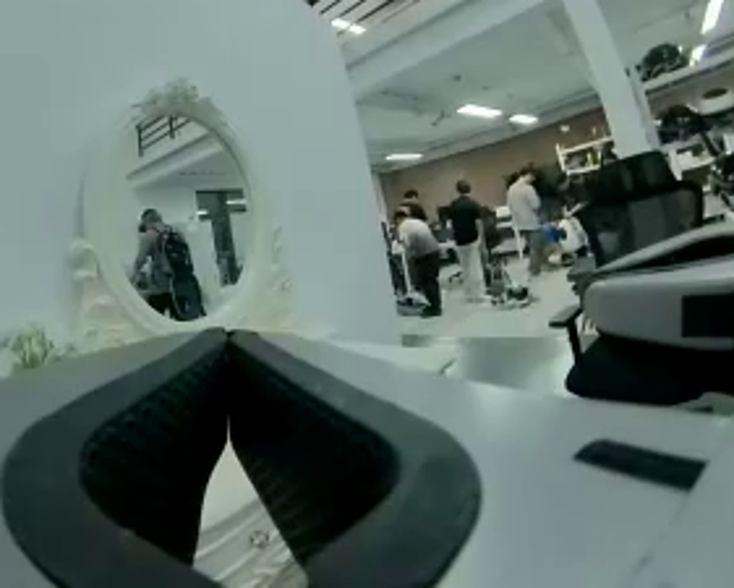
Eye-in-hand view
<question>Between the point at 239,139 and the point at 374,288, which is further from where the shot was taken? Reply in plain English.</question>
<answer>The point at 374,288, it's more distant.</answer>
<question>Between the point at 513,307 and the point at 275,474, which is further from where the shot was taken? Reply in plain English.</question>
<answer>The point at 513,307, it's more distant.</answer>
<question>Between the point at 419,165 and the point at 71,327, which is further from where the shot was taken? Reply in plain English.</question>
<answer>The point at 419,165, it's more distant.</answer>
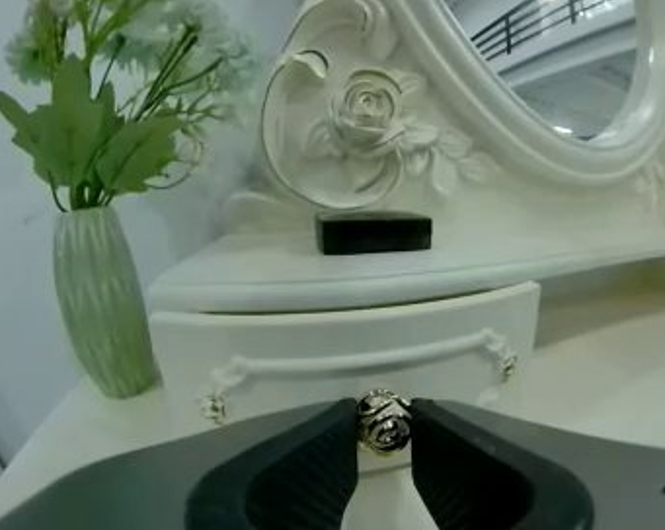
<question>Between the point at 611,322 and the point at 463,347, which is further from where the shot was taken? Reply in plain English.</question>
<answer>The point at 611,322, it's more distant.</answer>
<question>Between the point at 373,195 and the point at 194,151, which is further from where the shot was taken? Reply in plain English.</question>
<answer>The point at 373,195, it's more distant.</answer>
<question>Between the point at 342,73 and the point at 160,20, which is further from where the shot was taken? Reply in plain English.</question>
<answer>The point at 342,73, it's more distant.</answer>
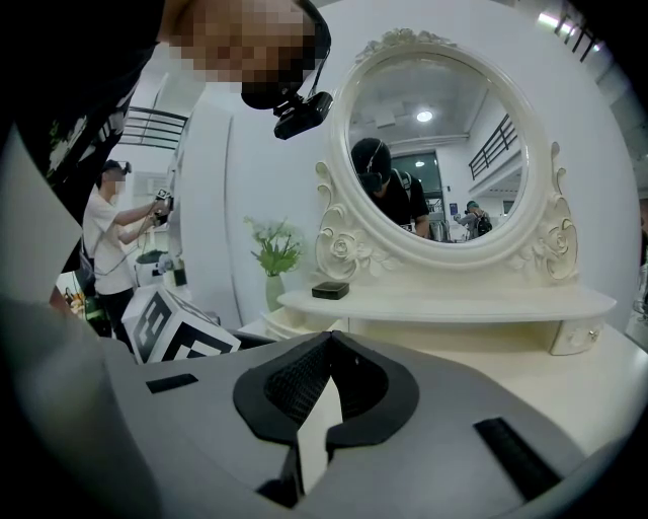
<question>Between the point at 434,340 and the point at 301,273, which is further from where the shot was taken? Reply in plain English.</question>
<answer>The point at 301,273, it's more distant.</answer>
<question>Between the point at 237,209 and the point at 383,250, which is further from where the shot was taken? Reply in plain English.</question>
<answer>The point at 237,209, it's more distant.</answer>
